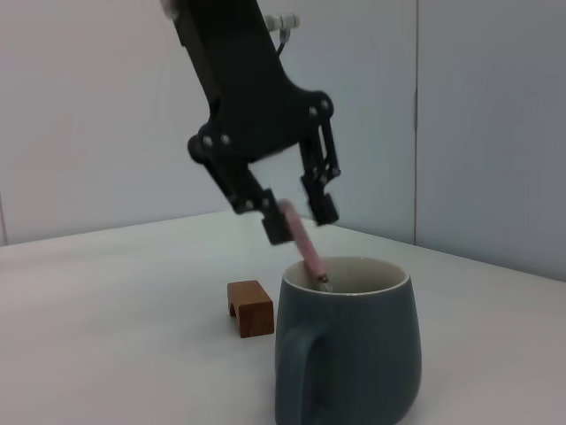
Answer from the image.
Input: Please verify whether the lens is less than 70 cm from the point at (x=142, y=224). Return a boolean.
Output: False
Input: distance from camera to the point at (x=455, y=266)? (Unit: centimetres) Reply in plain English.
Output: The camera depth at the point at (x=455, y=266) is 63.1 cm.
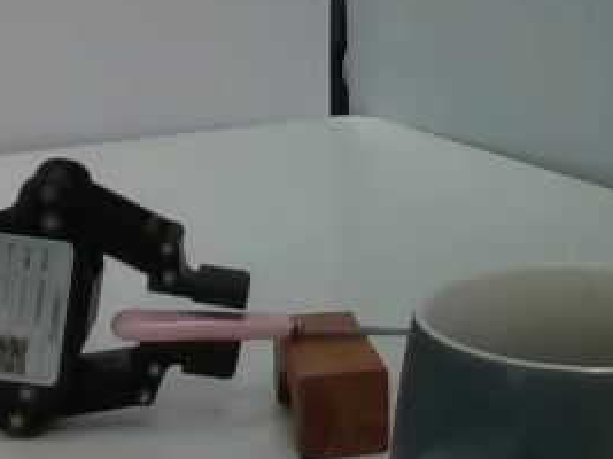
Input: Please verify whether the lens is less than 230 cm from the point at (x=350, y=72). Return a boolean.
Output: True
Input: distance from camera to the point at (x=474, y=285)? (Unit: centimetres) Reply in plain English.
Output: The camera depth at the point at (x=474, y=285) is 36.1 cm.
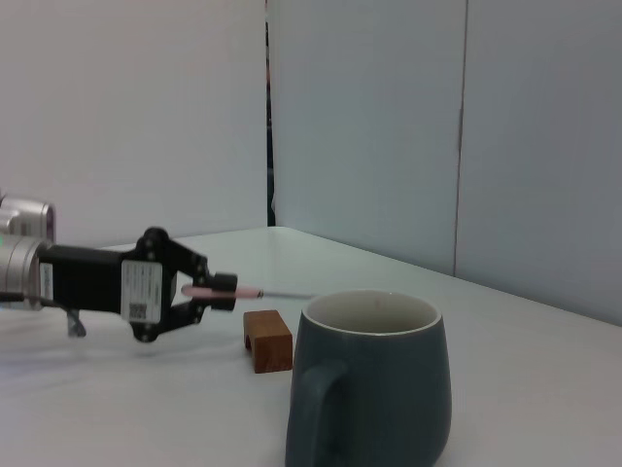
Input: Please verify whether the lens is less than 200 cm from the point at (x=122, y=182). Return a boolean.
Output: True
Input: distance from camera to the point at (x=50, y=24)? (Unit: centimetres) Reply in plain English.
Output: The camera depth at the point at (x=50, y=24) is 77.7 cm.
